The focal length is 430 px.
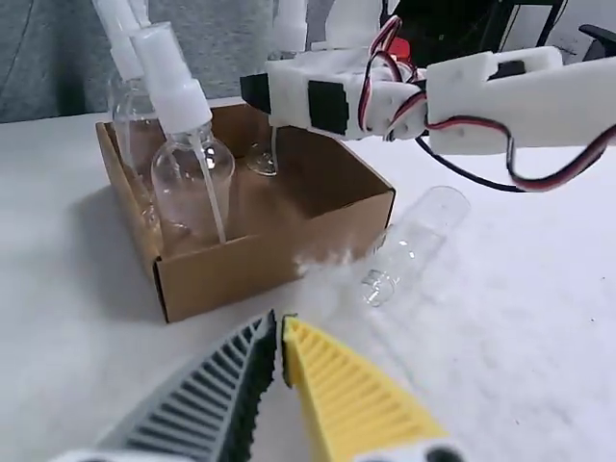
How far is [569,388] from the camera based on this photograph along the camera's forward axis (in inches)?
9.36

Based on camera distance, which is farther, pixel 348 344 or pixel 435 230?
pixel 435 230

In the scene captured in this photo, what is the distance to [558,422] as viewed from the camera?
8.74 inches

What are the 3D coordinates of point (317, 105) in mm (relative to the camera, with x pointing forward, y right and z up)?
(233, 4, 68)

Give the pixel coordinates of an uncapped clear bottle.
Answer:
(414, 236)

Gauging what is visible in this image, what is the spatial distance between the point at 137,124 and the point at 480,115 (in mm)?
186

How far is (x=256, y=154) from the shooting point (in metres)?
0.393

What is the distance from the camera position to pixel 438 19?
1.885 meters

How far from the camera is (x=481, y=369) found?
0.243 metres

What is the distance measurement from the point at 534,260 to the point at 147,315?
267 mm

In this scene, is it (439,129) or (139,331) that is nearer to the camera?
(439,129)

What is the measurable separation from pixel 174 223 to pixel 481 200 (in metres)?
0.261

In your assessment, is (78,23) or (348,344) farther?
(78,23)

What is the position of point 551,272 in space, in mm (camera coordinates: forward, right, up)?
(308, 170, -29)

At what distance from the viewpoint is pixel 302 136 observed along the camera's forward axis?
0.358m

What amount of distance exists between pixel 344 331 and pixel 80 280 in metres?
0.164

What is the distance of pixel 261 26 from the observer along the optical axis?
0.437 metres

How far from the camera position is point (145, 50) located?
17.1 cm

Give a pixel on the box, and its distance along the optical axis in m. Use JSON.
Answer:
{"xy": [270, 261], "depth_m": 0.259}
